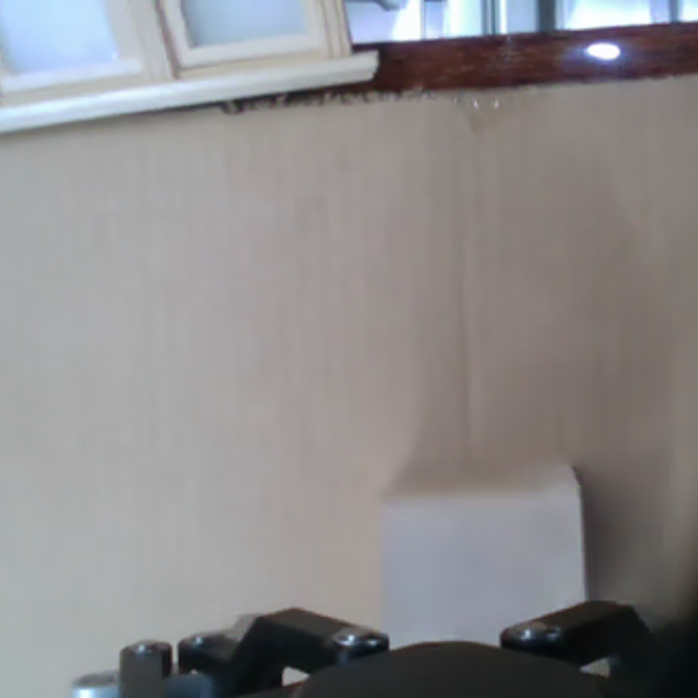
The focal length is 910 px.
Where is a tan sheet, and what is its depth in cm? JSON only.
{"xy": [212, 366], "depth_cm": 32.1}
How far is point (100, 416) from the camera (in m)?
0.324
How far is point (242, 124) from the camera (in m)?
0.317
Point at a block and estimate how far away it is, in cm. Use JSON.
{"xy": [481, 546], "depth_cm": 25.4}
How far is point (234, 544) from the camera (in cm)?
32.3
